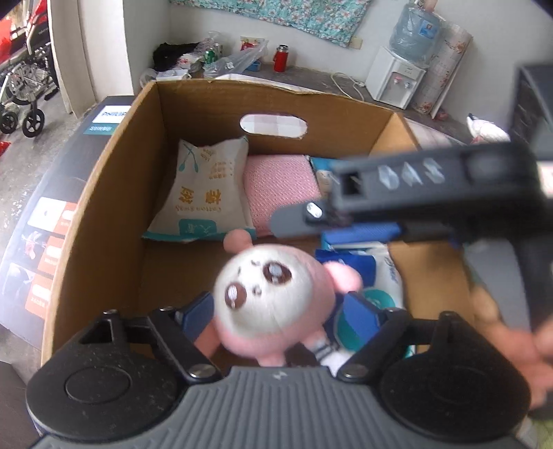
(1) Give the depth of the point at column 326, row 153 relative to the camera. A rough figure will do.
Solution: around 319 mm
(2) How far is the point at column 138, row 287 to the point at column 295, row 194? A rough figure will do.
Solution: around 185 mm
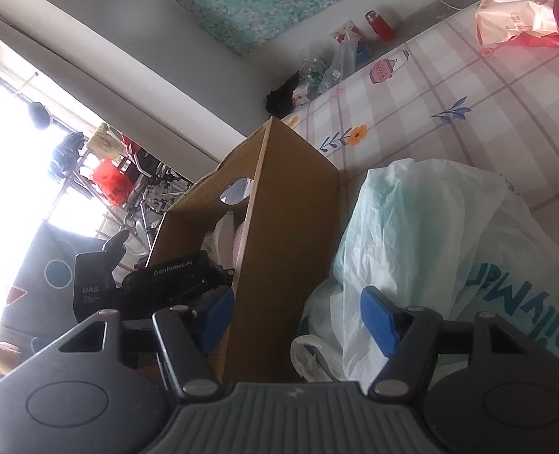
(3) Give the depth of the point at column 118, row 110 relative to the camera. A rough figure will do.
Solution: around 1621 mm
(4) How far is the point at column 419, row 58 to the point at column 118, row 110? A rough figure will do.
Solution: around 1703 mm
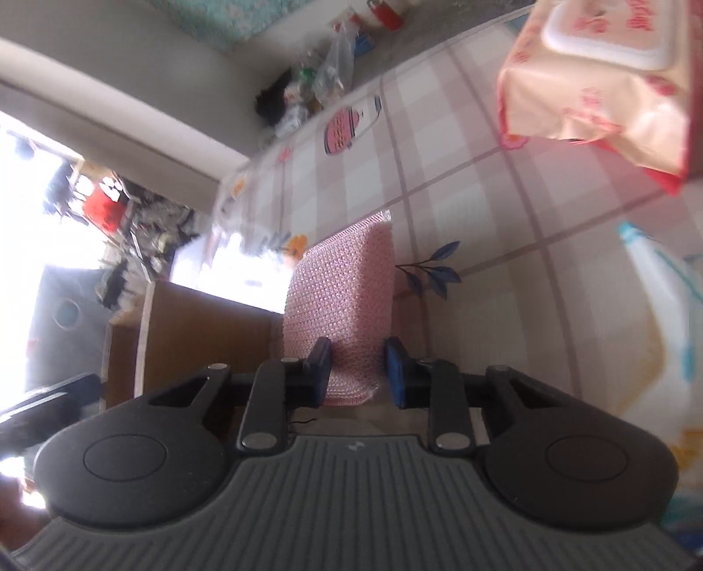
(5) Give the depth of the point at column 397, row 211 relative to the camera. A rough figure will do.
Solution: around 243 mm
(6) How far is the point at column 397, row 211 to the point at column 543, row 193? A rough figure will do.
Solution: around 109 mm
